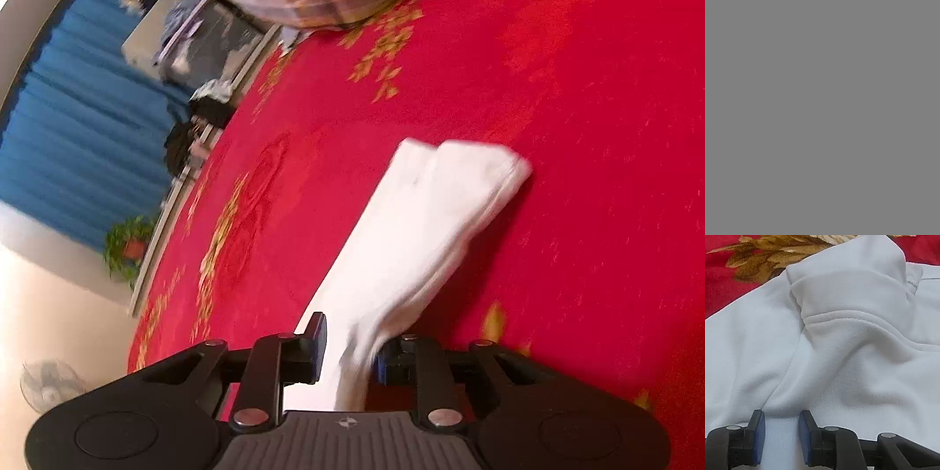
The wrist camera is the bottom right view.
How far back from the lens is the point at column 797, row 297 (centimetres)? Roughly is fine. about 18 cm
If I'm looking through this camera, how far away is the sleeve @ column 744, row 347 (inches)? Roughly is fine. about 7 in
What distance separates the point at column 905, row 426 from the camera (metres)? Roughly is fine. about 0.15 m
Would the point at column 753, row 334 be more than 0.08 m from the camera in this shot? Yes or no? yes
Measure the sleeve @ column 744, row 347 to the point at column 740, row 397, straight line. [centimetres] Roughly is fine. about 4 cm
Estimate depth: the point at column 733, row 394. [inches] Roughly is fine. about 6 in
